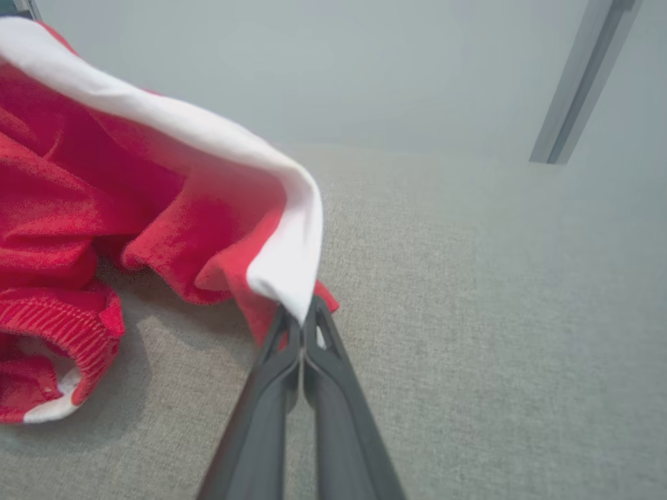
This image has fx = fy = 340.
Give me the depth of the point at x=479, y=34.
55.2 centimeters
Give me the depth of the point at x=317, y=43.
59.9 centimeters
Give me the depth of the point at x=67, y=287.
13.2 centimeters
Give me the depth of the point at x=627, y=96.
56.1 centimeters
